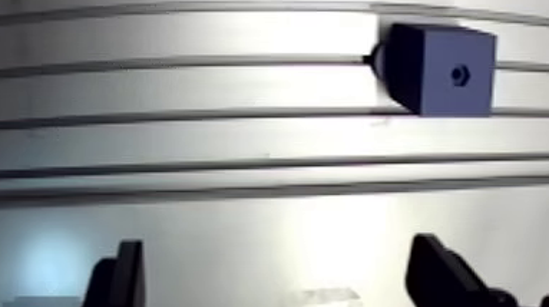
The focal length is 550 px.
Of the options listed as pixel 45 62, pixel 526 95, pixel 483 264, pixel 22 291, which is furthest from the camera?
pixel 483 264

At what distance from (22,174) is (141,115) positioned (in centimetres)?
13.1

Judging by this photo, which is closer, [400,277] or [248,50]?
[248,50]

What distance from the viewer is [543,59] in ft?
1.791

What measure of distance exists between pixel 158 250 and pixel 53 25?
0.781 feet

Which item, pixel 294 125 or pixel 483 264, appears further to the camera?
pixel 483 264

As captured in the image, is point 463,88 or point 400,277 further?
point 400,277

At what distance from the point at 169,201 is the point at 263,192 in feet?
0.295

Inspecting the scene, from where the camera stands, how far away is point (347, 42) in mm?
504

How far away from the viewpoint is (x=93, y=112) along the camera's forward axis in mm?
483

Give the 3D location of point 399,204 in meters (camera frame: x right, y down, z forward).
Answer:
(0.130, 0.051, 0.558)

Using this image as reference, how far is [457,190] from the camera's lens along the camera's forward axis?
0.565m

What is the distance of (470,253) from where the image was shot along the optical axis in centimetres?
59.6

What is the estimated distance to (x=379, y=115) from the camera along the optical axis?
0.535m

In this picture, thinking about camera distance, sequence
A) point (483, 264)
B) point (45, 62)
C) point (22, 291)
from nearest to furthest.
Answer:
point (45, 62)
point (22, 291)
point (483, 264)

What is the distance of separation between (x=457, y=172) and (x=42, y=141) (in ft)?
1.393

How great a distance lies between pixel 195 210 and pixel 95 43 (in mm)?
181

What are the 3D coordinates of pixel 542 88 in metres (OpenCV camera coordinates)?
(0.300, -0.074, 0.556)

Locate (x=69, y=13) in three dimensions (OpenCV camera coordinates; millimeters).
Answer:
(-179, -128, 456)

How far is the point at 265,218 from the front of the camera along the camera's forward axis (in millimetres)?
535

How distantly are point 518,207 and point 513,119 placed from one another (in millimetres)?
100

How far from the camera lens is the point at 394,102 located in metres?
0.530

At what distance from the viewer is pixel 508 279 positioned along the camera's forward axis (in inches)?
24.36
